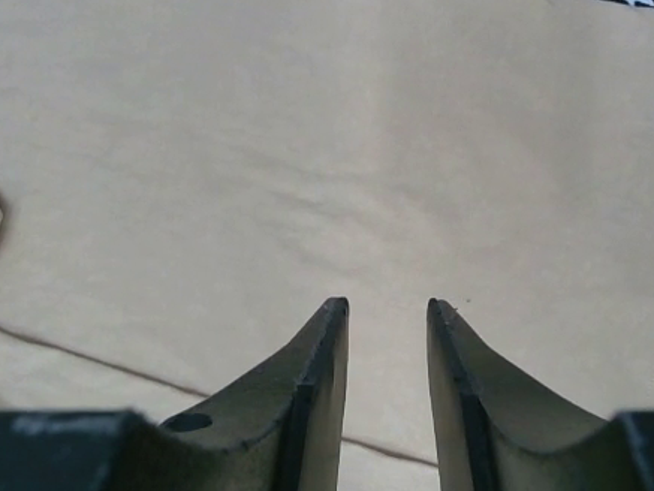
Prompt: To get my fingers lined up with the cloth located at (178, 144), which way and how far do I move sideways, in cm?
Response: Just about 11.0cm to the left.

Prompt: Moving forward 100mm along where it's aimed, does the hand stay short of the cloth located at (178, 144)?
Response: yep

